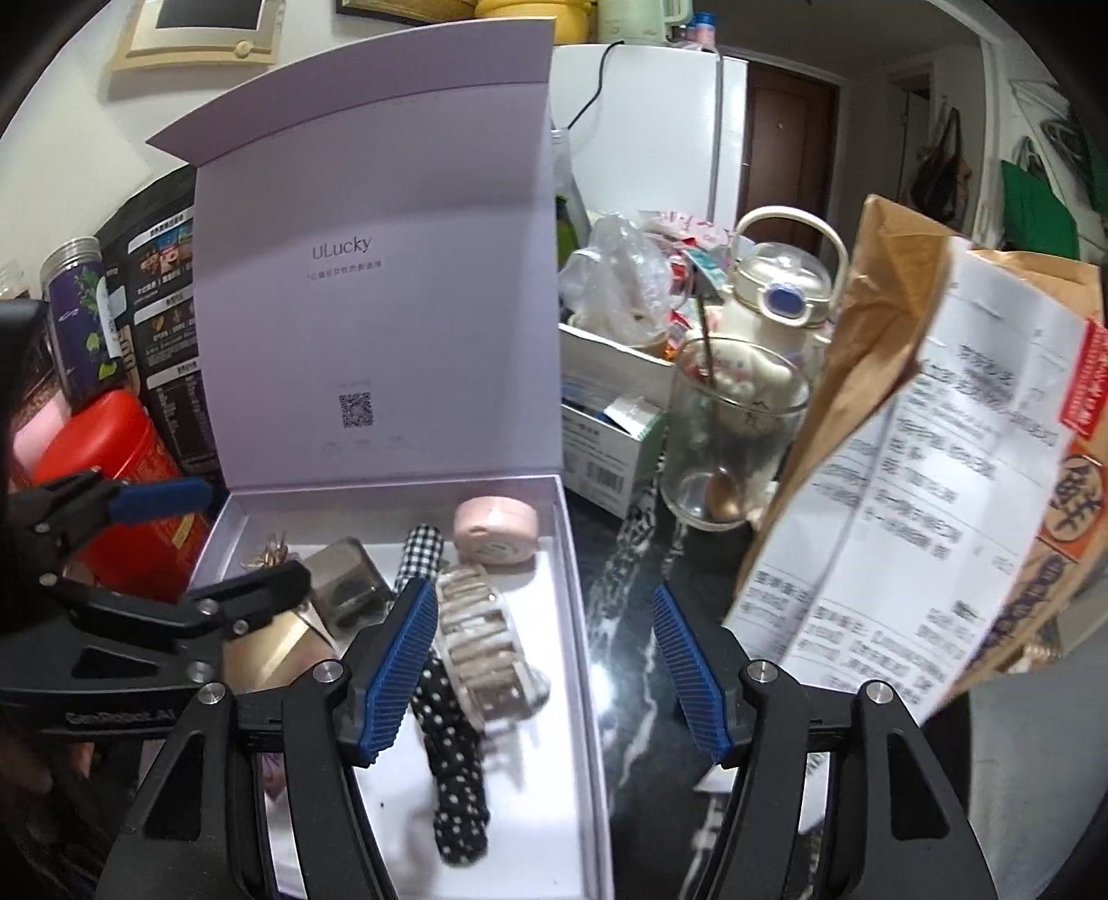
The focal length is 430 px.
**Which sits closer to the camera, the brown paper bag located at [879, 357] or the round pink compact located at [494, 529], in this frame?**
brown paper bag

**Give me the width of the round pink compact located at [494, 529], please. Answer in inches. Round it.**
2

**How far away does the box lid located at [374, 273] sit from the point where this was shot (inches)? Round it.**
7

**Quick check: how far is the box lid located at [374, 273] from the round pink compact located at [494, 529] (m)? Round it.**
0.15

